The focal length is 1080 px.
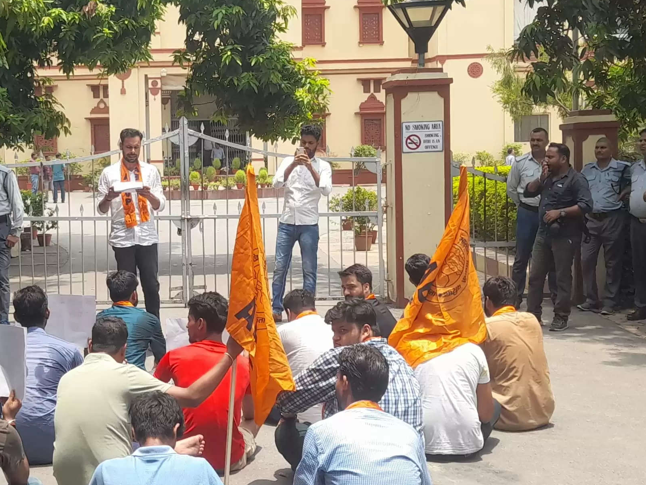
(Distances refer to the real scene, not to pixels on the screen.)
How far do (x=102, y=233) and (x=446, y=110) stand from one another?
11633 millimetres

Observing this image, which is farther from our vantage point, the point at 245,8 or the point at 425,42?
the point at 245,8

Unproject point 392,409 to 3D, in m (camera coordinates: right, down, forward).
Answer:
(0.34, 0.83, 5.45)

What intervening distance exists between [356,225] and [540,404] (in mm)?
7711

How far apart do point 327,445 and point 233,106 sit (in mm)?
13913

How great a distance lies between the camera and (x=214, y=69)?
692 inches

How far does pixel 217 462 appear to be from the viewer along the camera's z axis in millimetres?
6173

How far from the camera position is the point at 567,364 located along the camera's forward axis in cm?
945

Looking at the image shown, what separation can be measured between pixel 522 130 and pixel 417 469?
37861 mm

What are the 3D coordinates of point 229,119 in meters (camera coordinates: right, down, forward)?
(-1.65, -2.16, 18.76)

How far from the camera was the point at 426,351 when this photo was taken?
21.9 feet

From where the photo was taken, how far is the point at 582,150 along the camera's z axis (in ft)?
41.2

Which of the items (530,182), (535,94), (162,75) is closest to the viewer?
(530,182)

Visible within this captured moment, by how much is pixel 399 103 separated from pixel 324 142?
28.1 meters

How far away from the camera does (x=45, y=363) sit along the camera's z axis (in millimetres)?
6164

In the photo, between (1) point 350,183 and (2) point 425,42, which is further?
(1) point 350,183

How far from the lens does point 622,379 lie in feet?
29.3

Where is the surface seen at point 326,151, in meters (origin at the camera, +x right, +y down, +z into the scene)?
(0.11, -3.38, 40.02)

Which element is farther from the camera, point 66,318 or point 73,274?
point 73,274

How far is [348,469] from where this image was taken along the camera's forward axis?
452cm

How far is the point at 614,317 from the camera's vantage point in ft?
37.9

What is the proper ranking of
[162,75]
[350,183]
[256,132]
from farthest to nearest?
1. [162,75]
2. [350,183]
3. [256,132]

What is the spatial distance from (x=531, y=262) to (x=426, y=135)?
1.71 meters
